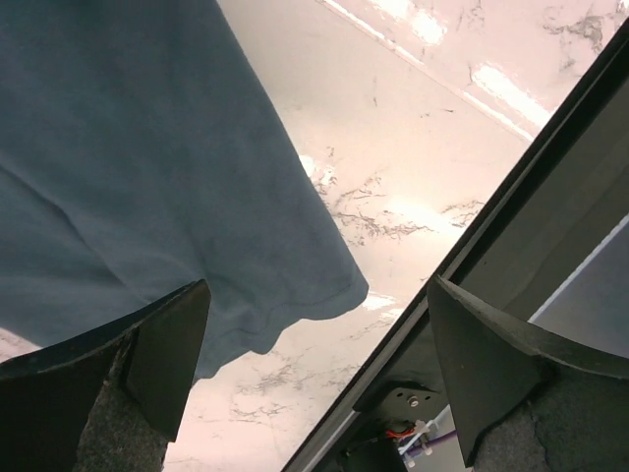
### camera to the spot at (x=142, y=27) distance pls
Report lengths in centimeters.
16

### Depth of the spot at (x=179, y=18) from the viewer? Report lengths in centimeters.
16

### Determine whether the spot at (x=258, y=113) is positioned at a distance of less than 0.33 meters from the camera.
Yes.

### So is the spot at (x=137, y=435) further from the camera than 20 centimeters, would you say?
No.

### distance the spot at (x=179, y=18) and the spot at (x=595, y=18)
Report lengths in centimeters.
24

